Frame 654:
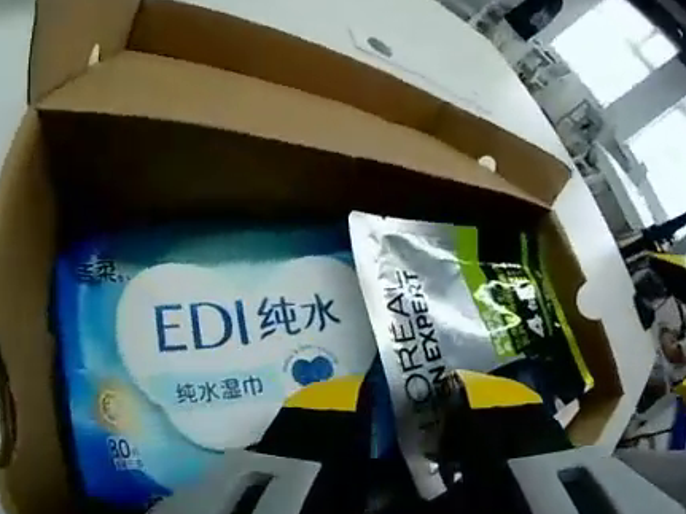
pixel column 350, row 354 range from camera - 13.5 cm.
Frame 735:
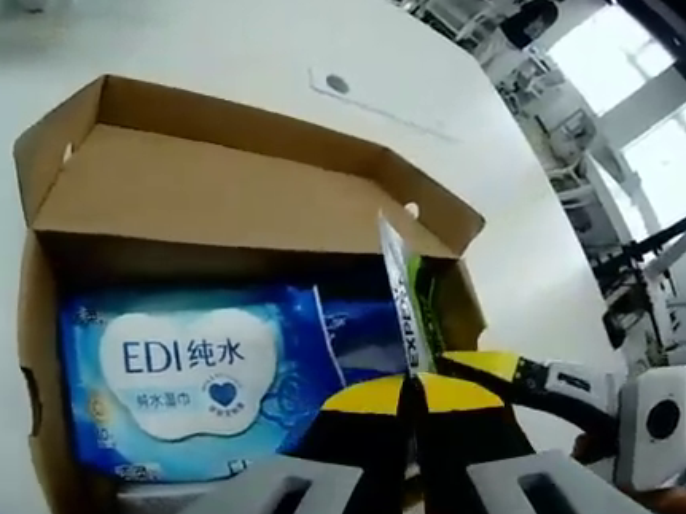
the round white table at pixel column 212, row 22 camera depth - 35.5 cm.
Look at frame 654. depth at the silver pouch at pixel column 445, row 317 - 13.7 cm.
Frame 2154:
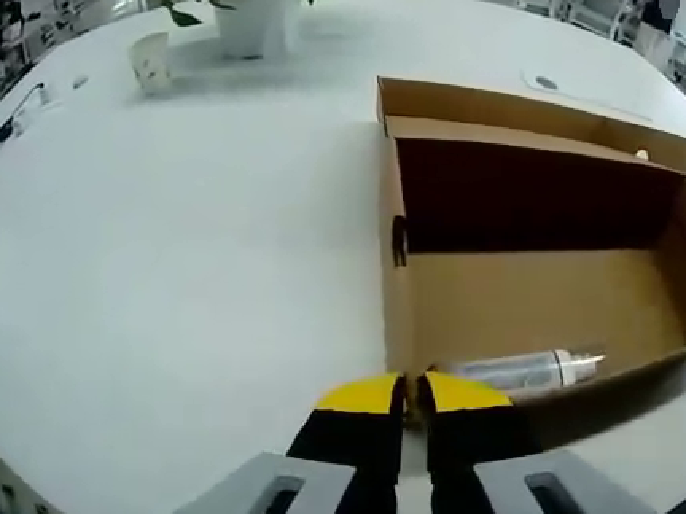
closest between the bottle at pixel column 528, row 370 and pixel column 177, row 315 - The bottle at pixel column 528, row 370.
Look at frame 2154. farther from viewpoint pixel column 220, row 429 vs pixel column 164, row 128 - Pixel column 164, row 128.
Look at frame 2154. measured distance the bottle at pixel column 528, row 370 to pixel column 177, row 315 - 24.1 cm.
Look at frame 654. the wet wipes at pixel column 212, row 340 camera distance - 11.6 cm.
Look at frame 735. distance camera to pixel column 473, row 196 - 49.9 cm.
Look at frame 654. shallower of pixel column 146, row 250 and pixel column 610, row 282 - Pixel column 146, row 250.
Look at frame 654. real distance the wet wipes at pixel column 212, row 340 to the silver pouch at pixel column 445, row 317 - 9.5 cm.
